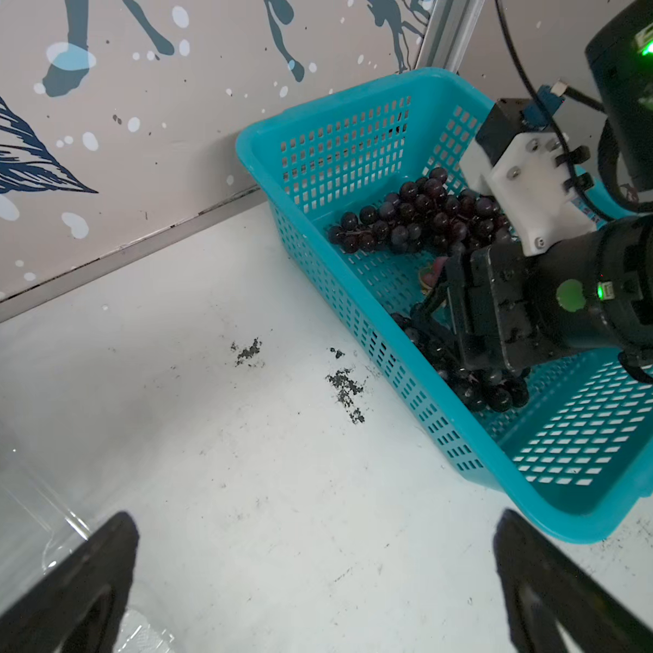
Would a move to the left bring the gripper in line with the turquoise basket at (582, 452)? Answer: No
6.1 centimetres forward along the gripper axis — would that still leave it short of the turquoise basket? Answer: Yes
